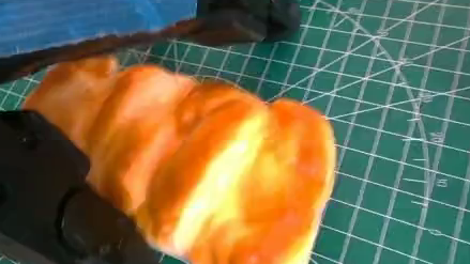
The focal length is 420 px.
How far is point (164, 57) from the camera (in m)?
0.196
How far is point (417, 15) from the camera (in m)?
0.163
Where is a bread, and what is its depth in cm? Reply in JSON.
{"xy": [221, 172], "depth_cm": 11.7}
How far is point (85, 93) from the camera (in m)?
0.141
